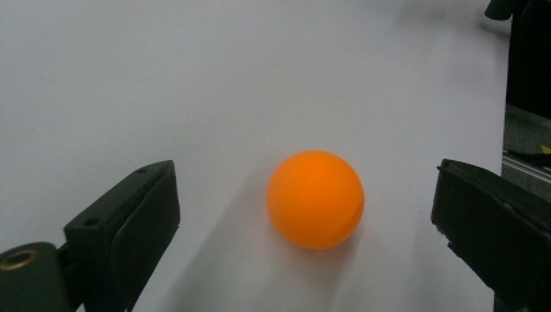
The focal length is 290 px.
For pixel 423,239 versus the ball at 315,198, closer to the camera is the ball at 315,198.
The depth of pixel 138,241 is 6.8cm.
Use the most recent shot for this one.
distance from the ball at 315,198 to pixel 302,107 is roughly 9.9cm
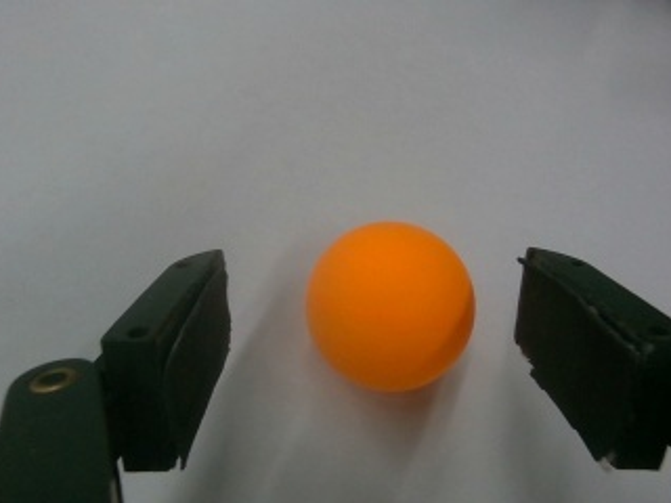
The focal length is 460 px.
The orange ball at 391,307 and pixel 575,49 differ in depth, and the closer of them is the orange ball at 391,307.
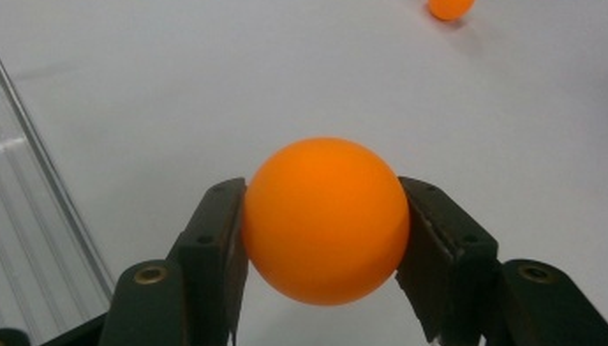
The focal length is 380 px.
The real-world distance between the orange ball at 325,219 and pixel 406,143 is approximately 22.0cm.
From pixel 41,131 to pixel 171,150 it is 7.4cm.
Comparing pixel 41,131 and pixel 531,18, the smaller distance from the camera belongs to pixel 41,131.
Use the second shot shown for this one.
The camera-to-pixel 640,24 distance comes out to 26.5cm.
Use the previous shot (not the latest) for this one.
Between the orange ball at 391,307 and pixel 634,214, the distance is 13.1cm.
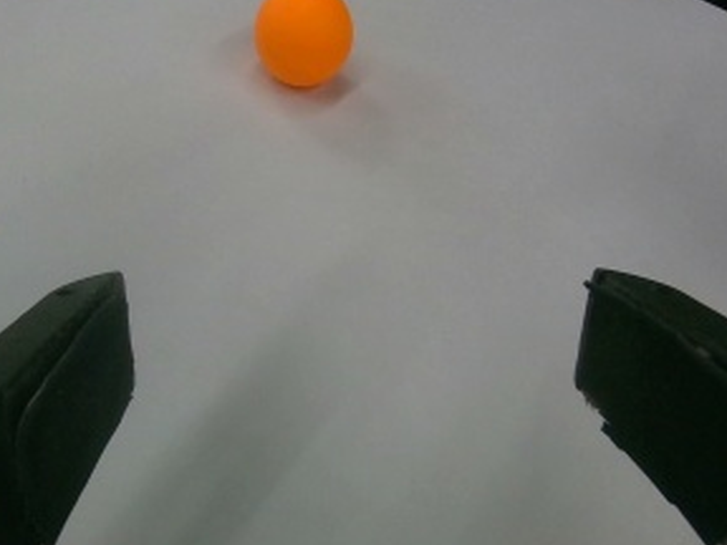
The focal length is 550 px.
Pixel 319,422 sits 15.4cm from the camera.
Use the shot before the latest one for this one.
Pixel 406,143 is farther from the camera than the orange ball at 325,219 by 20.7cm.
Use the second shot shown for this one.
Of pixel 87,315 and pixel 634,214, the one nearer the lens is pixel 87,315.
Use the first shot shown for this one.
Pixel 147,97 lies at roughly 18.0cm from the camera.
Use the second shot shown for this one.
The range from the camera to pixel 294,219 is 15.1cm.
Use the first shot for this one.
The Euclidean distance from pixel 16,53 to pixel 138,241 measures 20.6cm.
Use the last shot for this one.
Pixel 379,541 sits 14.1cm from the camera.
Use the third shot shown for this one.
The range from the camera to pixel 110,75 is 24.2cm.
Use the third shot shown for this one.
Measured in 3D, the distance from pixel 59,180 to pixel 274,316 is 13.6cm.
